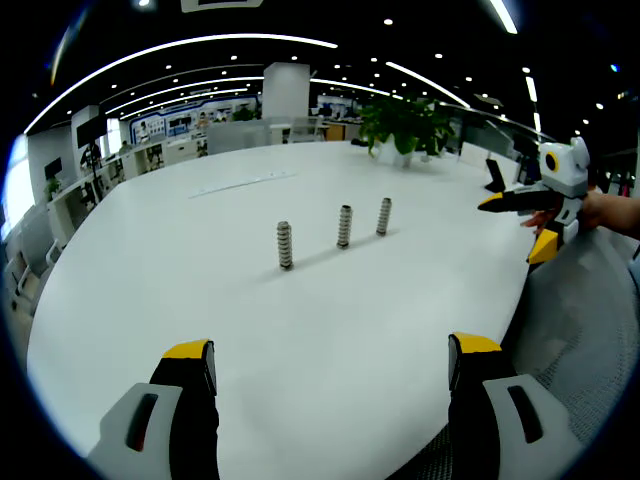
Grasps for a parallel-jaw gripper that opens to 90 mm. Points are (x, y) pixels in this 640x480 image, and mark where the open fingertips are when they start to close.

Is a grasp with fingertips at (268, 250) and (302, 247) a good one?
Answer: Yes

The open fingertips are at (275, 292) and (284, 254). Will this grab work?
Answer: No

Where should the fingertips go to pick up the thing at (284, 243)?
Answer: [[265, 247], [305, 247]]

